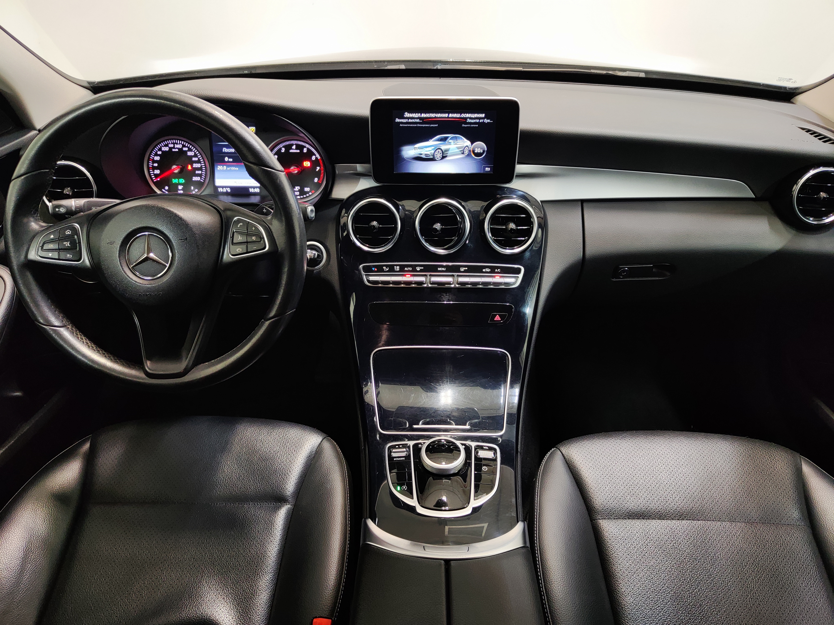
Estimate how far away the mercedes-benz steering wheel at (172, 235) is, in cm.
73.7
